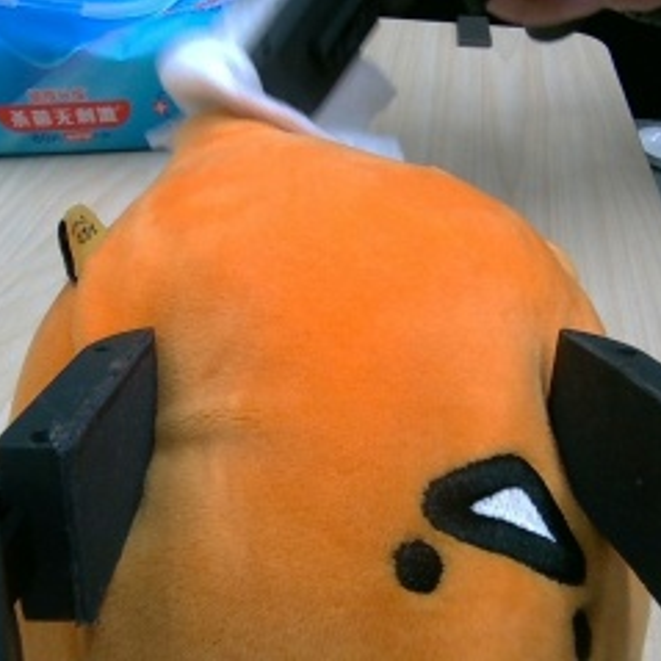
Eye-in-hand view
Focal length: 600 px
If this photo were flipped vertically, which side of the stitched black-and-white eye located at column 490, row 507 would the orange plush toy located at column 363, row 529 appear on, left or right?
Left

If the image is read out row by row starting from the top, is the small yellow tag located at column 84, row 230 reached after the orange plush toy located at column 363, row 529?
No

In this photo, which edge of the small yellow tag located at column 84, row 230 faces toward the stitched black-and-white eye located at column 490, row 507: right or left?
Right

From the camera's angle, does the orange plush toy located at column 363, row 529 head right if it's pushed at the small yellow tag located at column 84, row 230?
No

